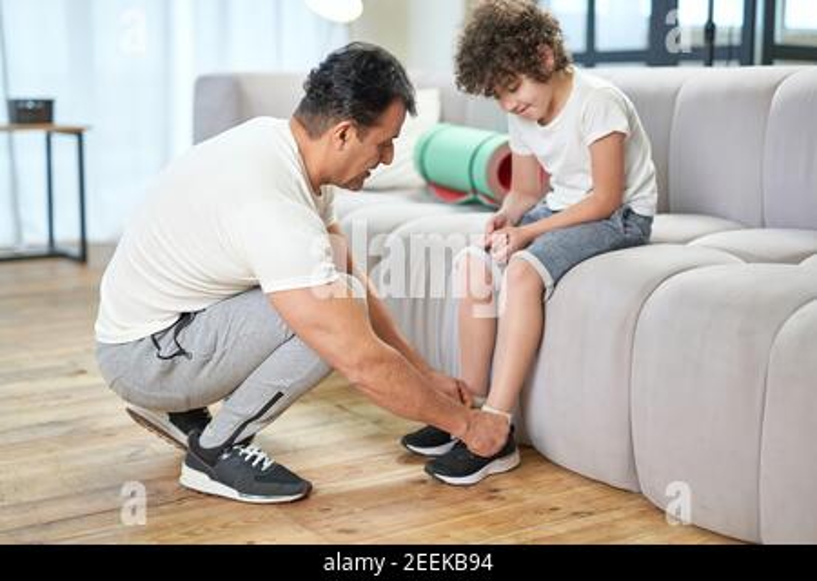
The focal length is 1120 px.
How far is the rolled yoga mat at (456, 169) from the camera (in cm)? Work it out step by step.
Edges: (414, 164), (511, 164)
Physical size: about 24.6 cm
Apparent size = 511 - 414 = 97 px
Depth = focal length * physical size / apparent size = 1120 * 24.6 / 97 = 284.0 cm
